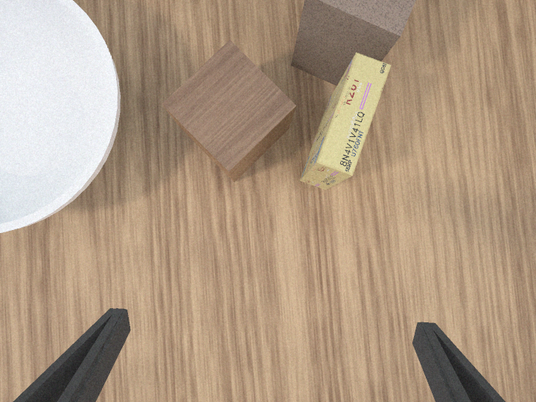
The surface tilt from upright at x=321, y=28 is 0 degrees.
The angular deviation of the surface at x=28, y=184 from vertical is 52 degrees.
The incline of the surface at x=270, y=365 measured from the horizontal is 0 degrees.
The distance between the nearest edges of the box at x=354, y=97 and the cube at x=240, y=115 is 1.9 cm.
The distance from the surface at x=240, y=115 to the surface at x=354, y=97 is 6.3 cm.
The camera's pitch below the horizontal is 86 degrees.
